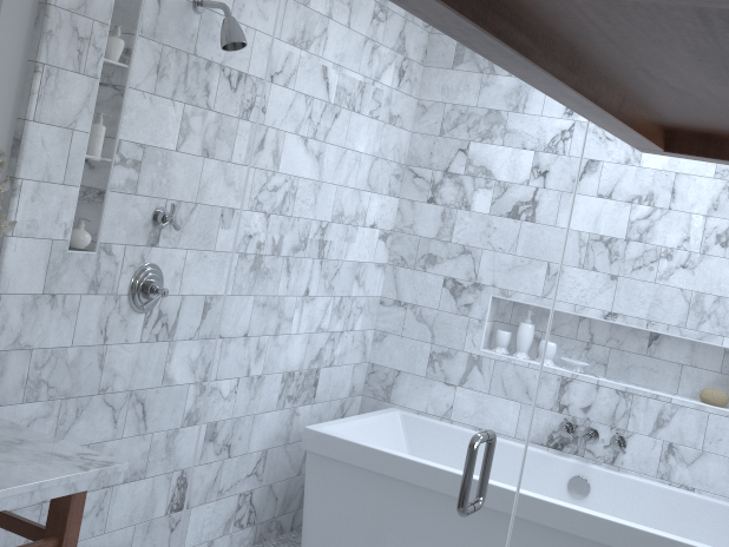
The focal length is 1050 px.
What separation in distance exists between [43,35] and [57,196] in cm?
304

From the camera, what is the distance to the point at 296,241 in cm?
620

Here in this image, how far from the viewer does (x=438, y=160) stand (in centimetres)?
699

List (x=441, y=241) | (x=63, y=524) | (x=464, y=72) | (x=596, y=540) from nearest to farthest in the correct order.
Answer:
1. (x=63, y=524)
2. (x=596, y=540)
3. (x=441, y=241)
4. (x=464, y=72)

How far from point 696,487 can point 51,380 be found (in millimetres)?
3497

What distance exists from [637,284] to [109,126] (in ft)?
10.7

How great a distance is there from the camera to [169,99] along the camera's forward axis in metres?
6.16

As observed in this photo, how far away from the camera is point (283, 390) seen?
5892 millimetres

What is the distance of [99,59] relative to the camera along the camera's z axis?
620 centimetres

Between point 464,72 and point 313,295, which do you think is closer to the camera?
point 313,295

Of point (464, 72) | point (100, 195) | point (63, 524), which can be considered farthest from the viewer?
point (464, 72)

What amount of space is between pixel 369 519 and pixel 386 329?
4.94 ft

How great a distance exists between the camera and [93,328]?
5.47 m

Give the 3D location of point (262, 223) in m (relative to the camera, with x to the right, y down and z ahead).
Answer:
(-0.59, -0.29, 6.09)

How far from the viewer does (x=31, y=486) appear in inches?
91.4

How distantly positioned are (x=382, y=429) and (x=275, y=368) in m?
0.72

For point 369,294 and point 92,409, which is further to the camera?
point 369,294

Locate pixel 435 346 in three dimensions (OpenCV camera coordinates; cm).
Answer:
(43, 44, 638)

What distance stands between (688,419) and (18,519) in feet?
14.1

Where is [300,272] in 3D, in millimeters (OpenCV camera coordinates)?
(-376, -5, 6161)

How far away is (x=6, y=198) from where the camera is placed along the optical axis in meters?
2.91

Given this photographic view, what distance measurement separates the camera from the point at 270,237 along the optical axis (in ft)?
20.0

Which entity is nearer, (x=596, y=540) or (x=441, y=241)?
(x=596, y=540)
